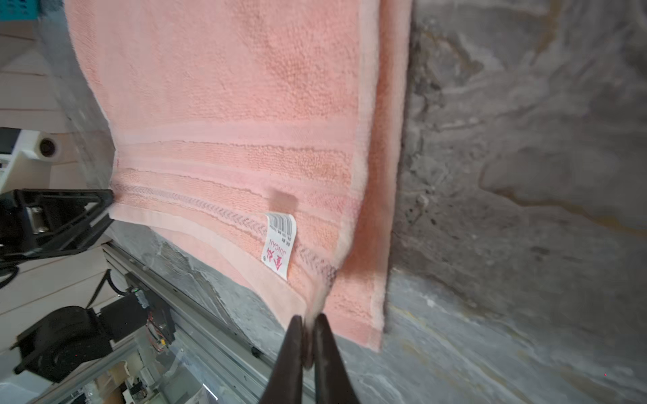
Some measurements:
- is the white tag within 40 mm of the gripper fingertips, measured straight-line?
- no
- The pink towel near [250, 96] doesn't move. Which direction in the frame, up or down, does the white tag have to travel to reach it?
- up
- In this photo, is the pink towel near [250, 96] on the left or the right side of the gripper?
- left
